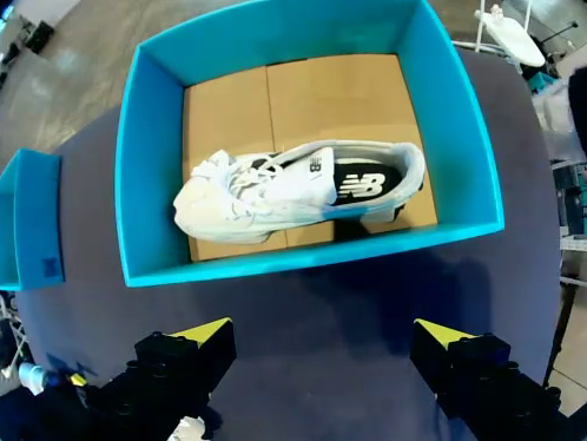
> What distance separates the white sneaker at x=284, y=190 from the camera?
22.0 cm
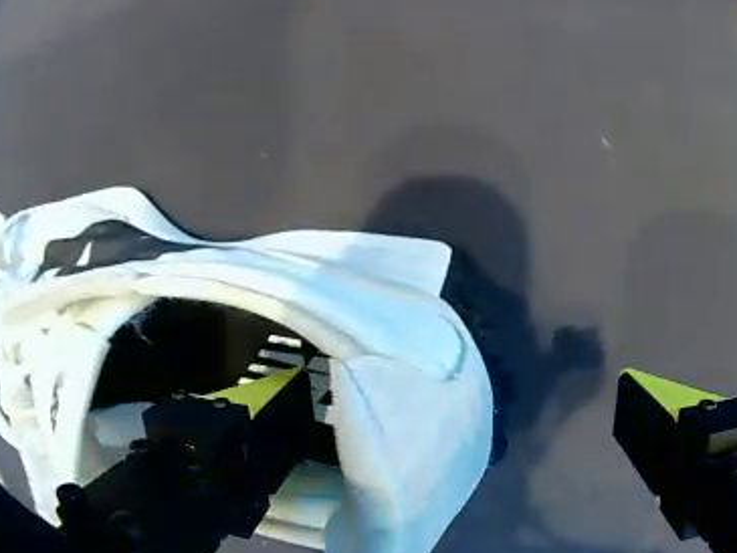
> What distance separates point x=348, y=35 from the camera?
16.5 cm
